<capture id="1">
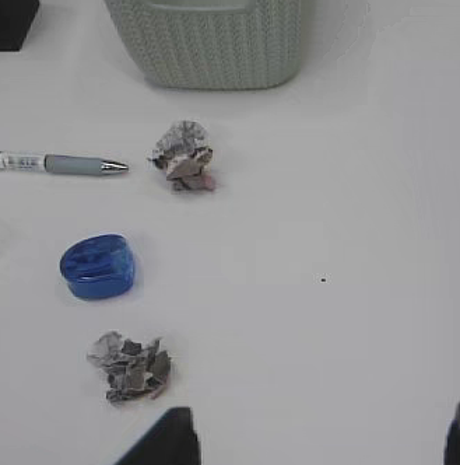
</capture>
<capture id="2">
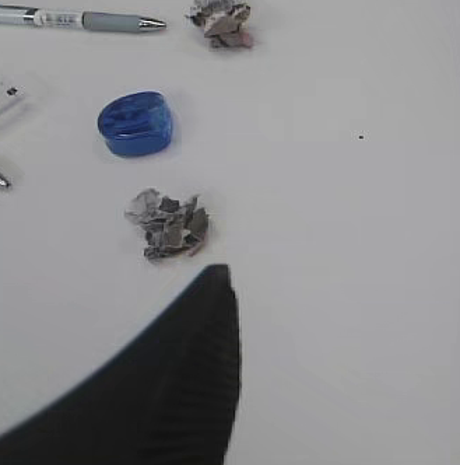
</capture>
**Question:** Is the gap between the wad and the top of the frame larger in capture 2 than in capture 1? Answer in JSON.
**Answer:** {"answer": "no"}

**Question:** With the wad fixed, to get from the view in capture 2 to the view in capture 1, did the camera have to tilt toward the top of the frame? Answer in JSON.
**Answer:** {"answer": "yes"}

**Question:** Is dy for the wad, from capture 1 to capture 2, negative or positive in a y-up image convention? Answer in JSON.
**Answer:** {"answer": "positive"}

